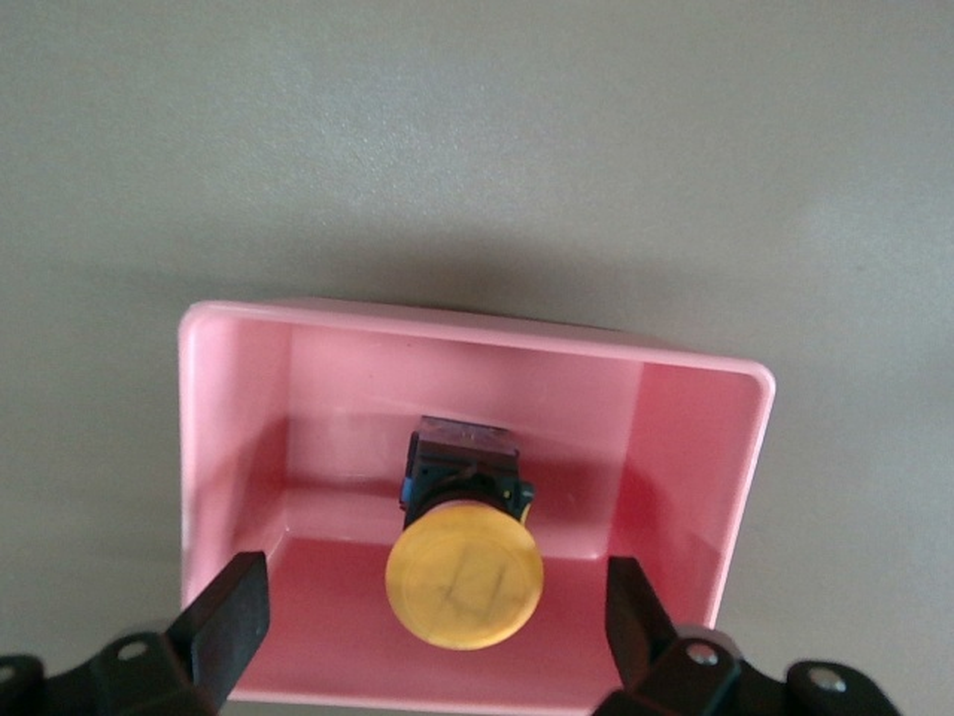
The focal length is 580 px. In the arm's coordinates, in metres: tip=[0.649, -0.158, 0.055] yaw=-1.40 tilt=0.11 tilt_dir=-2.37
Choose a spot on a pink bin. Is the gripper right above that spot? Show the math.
Pink bin: at (477, 336)
Spot straight below the gripper: (442, 570)
Error right in the picture: about 0.010 m
Error up in the picture: about 0.069 m
Picture right, in the arm's axes = (cos(yaw), sin(yaw)) = (cos(-1.40), sin(-1.40)) = (0.170, -0.985)
Picture up, in the arm's axes = (-sin(yaw), cos(yaw)) = (0.985, 0.170)
Move = error right * picture right + error up * picture up = 0.010 * (0.170, -0.985) + 0.069 * (0.985, 0.170) = (0.070, 0.002) m
Target = tip + move = (0.649, -0.158) + (0.070, 0.002) = (0.719, -0.156) m
Distance to move = sqrt(0.070^2 + 0.002^2) = 0.070 m
Lined up (within 0.02 m)? 0.070 >= 0.02, so no
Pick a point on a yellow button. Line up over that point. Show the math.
Yellow button: at (464, 582)
Spot straight below the gripper: (442, 570)
Error right in the picture: about 0.005 m
Error up in the picture: about 0.011 m (as if seen from straight overhead; perspective puts the point's pixel below the landing spot)
Picture right, in the arm's axes = (cos(yaw), sin(yaw)) = (cos(-1.40), sin(-1.40)) = (0.170, -0.985)
Picture up, in the arm's axes = (-sin(yaw), cos(yaw)) = (0.985, 0.170)
Move = error right * picture right + error up * picture up = 0.005 * (0.170, -0.985) + 0.011 * (0.985, 0.170) = (0.012, -0.003) m
Target = tip + move = (0.649, -0.158) + (0.012, -0.003) = (0.661, -0.161) m
Distance to move = sqrt(0.012^2 + (-0.003)^2) = 0.012 m
Already lined up (within 0.02 m)? 0.012 < 0.02, so yes
